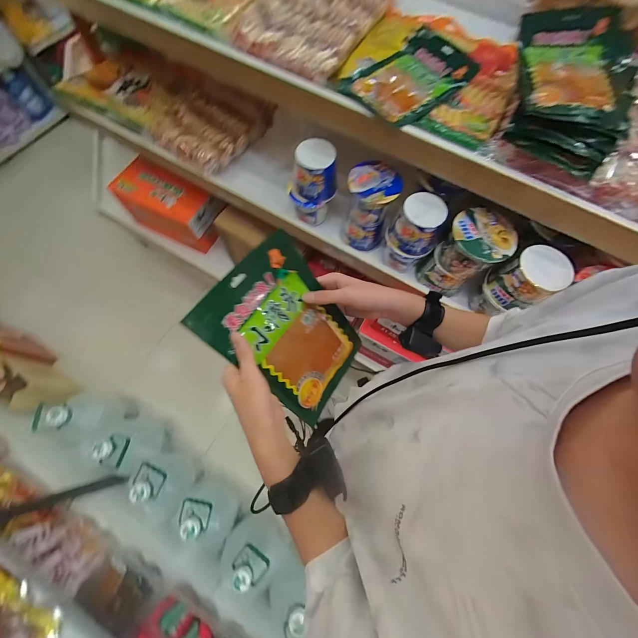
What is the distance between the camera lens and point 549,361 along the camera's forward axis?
219 mm

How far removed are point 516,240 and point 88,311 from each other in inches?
92.72

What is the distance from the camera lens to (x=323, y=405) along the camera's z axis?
470 millimetres

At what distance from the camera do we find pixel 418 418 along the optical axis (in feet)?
1.00

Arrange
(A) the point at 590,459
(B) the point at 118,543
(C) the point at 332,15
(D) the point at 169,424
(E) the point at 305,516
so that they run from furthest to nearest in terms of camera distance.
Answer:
(D) the point at 169,424, (B) the point at 118,543, (C) the point at 332,15, (E) the point at 305,516, (A) the point at 590,459

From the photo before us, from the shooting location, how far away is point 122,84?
105.5cm

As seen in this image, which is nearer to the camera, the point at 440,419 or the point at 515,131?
the point at 440,419

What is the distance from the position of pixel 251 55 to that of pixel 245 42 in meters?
0.04

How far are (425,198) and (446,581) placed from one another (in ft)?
2.31

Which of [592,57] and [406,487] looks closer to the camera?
[406,487]

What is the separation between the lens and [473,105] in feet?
2.02

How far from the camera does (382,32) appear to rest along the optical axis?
646mm

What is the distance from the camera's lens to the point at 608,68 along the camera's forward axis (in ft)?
1.78

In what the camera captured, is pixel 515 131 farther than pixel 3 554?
No

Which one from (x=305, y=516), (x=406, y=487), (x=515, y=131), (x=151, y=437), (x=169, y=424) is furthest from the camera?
(x=169, y=424)

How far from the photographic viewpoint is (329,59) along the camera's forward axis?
2.034 ft

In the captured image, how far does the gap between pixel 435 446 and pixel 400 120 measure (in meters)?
0.63

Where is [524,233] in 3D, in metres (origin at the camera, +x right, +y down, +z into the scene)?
(0.494, -0.204, 0.675)

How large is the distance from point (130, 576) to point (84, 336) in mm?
1502

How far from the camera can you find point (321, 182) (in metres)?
0.74

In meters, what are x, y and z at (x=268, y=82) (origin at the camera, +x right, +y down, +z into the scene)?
(-0.116, -0.543, 0.644)

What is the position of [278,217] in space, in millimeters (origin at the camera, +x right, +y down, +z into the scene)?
(-123, -310, 862)

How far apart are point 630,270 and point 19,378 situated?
1869 millimetres
